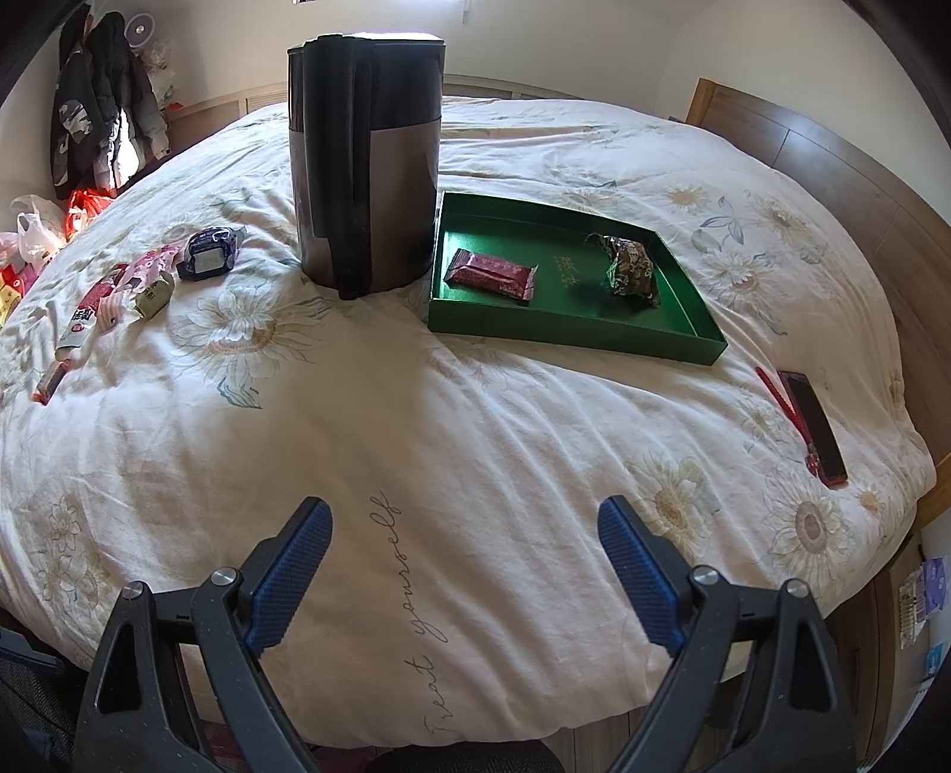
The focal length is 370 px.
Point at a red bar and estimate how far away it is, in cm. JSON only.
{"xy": [492, 277], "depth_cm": 33.5}
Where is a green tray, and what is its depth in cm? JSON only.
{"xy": [571, 333], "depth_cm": 30.2}
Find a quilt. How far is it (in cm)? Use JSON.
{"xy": [416, 417], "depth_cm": 21.7}
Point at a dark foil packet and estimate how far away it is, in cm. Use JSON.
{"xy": [632, 268], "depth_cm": 33.9}
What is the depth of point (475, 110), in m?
0.944
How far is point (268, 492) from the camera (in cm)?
17.6
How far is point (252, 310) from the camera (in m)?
0.276
